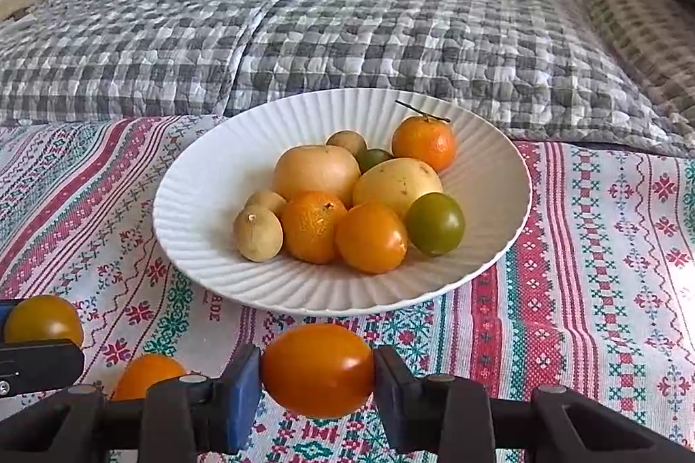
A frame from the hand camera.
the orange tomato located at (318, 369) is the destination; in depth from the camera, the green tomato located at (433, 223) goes closer
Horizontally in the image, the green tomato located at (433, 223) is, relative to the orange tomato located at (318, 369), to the right.
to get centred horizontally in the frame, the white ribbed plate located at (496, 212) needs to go left.
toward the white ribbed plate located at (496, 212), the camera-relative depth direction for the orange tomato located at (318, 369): farther
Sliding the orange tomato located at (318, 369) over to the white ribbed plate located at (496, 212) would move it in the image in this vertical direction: up.
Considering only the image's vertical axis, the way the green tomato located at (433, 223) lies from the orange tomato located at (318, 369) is up.
